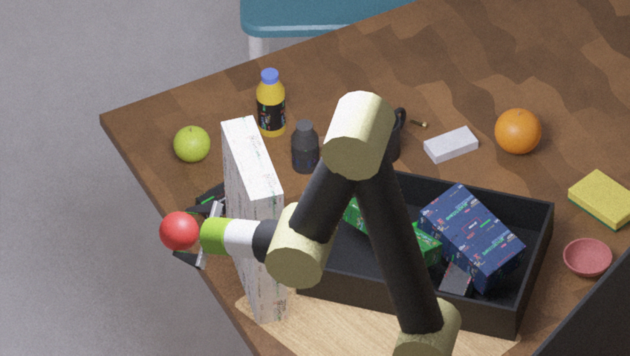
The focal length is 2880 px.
In terms of depth, which comes first from the camera: the bowl at (587, 256) or pixel (51, 76)? bowl at (587, 256)
In terms of depth, which comes first from the camera: pixel (545, 286) or pixel (1, 279)? pixel (545, 286)
Estimate, in the real 3D scene, the distance from the bowl at (587, 256) to the box at (472, 237). Report lengths in meters. 0.22
From the camera, how far is the bottle at (304, 147) (meters)? 5.01
